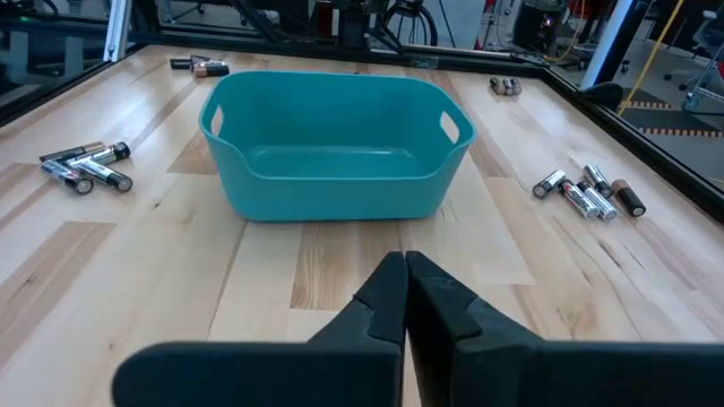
For someone behind the camera facing the same way, is the dark cylindrical battery at (625, 192) on their right-hand side?
Yes.
If this photo were mirrored horizontally, on which side of the silvery battery at (579, 199) would the gripper appear, left or right?
Right.
